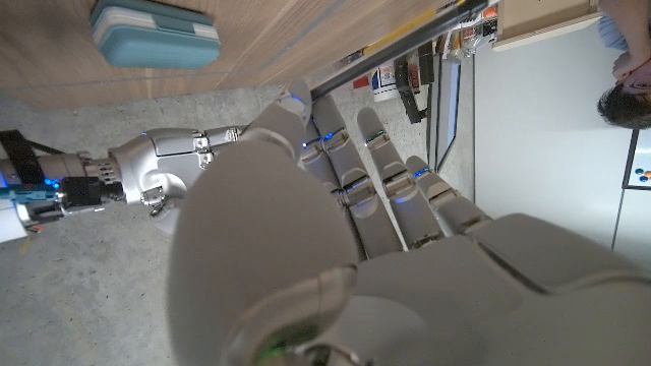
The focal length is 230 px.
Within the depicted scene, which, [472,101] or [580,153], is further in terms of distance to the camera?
[472,101]

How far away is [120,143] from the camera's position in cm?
64.6

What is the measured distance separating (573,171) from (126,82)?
8.076ft

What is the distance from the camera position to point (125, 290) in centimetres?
68.2

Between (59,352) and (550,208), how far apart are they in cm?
276.9

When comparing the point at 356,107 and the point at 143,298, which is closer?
the point at 143,298

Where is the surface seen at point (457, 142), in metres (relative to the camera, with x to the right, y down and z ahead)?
(1.107, -0.401, 1.912)

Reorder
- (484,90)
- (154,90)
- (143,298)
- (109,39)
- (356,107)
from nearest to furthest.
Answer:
(109,39) < (154,90) < (143,298) < (356,107) < (484,90)

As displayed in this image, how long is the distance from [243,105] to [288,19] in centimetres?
54.2

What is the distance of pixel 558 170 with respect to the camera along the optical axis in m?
1.666

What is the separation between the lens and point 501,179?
198.7 centimetres

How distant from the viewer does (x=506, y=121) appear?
183.0cm

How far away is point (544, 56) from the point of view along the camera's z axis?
1.539 m

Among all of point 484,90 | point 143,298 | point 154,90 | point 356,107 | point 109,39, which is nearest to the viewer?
point 109,39

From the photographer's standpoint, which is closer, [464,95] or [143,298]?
[143,298]

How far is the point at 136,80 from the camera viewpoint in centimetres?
48.1

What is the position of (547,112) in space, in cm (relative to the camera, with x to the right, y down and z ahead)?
(158.3, -53.9, 161.4)

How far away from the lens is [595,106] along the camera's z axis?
143.3 centimetres

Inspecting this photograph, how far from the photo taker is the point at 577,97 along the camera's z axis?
148.2cm

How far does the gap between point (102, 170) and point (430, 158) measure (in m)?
0.814

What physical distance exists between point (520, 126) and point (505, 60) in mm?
479

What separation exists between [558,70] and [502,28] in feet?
5.476

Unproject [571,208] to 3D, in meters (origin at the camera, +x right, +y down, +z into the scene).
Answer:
(1.825, 0.101, 1.684)
